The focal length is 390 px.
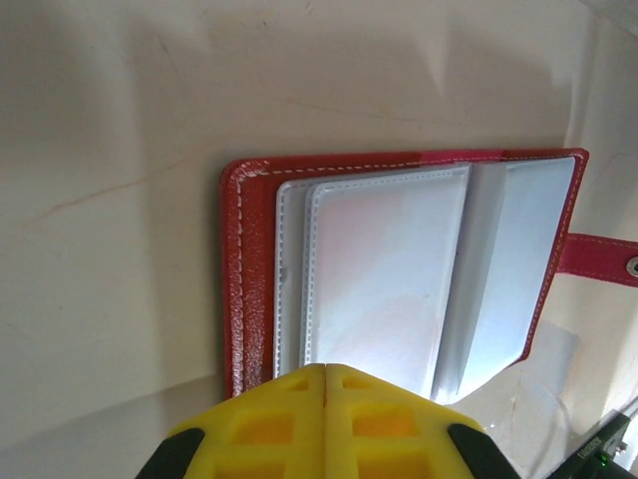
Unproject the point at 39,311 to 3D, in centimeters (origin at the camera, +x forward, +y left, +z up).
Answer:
(7.1, 5.1, -1.3)

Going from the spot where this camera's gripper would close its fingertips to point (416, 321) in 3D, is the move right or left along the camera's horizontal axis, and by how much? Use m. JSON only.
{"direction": "right", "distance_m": 0.029}

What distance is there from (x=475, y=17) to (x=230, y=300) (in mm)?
102

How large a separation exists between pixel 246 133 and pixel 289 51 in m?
0.019

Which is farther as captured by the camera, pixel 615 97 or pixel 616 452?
pixel 616 452

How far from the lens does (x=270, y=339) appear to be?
0.097m

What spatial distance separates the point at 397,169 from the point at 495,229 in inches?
1.80

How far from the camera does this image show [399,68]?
10.0 cm

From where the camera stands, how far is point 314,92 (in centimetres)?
8.9

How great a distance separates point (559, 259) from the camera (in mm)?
180

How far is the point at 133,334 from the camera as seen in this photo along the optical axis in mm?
83

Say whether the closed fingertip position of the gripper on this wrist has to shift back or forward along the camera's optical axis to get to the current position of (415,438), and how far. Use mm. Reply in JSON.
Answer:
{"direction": "back", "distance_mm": 31}

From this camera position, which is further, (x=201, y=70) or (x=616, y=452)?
(x=616, y=452)

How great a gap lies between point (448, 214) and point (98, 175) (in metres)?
0.091

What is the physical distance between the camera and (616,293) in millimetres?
275

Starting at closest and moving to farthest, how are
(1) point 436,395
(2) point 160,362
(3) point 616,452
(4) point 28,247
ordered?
(4) point 28,247
(2) point 160,362
(1) point 436,395
(3) point 616,452

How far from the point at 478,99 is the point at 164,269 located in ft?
0.342

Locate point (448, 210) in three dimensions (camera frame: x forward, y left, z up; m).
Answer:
(0.116, -0.038, 0.009)

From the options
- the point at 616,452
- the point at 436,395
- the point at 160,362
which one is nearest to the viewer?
the point at 160,362

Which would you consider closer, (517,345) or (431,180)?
(431,180)

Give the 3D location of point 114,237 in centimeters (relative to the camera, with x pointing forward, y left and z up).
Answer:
(7.4, 3.9, 0.0)

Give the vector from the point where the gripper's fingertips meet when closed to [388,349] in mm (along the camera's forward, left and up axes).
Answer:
(27, -20, 1)

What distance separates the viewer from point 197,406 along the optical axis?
0.098 metres

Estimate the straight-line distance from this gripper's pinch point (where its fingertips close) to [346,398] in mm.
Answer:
21

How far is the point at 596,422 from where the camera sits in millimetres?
379

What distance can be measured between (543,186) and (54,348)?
0.504 ft

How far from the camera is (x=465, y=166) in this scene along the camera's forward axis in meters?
0.117
